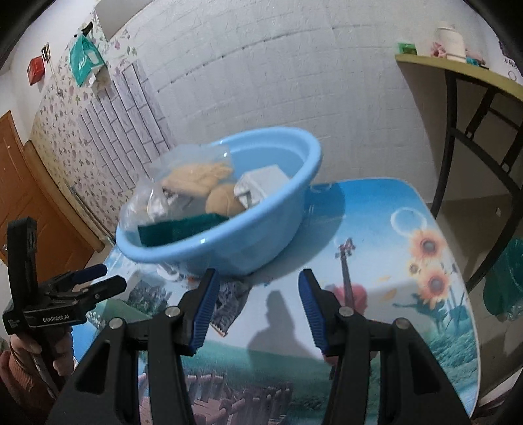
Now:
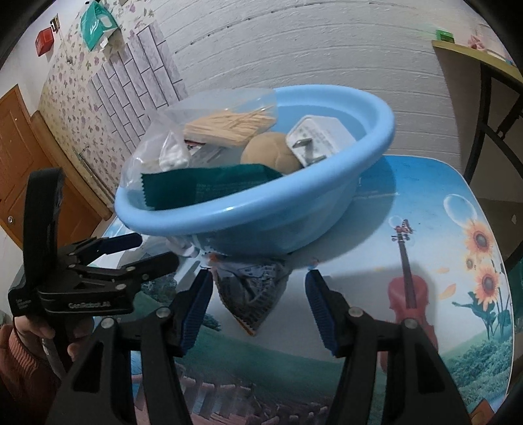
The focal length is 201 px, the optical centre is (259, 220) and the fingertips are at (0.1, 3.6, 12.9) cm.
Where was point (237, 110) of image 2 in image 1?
[202, 164]
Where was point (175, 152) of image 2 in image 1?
[158, 205]
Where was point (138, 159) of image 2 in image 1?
[132, 210]
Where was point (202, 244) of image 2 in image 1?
[183, 270]
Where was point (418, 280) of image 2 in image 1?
[358, 288]
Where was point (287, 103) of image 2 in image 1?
[246, 147]
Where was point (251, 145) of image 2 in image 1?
[211, 197]
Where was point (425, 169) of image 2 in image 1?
[376, 189]
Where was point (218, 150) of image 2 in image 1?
[190, 198]
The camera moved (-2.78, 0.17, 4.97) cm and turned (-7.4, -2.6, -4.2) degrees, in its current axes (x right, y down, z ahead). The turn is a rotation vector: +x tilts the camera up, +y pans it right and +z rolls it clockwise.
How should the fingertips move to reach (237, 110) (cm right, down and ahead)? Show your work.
Same point in image 1: (202, 164)
Lens distortion: too large to triangulate
Depth by eye ≈ 14.6 cm
Right of the camera ≈ -1.8 cm
Down from the camera ≈ -9.0 cm
From the fingertips = (right, down, depth) - fingertips = (-1.8, -9.0, 14.6) - (0.1, 3.6, 12.9) = (-1.9, -12.6, 1.7) cm
If I closed now, would that point be between the fingertips? no
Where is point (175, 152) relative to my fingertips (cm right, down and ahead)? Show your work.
Same point in image 1: (158, 205)
Lens distortion: too large to triangulate
Depth by eye ≈ 11.4 cm
Right of the camera ≈ -5.3 cm
Down from the camera ≈ -4.3 cm
From the fingertips = (right, down, depth) - fingertips = (-5.3, -4.3, 11.4) - (0.1, 3.6, 12.9) = (-5.4, -7.9, -1.5) cm
If I closed now, would that point be between the fingertips? no
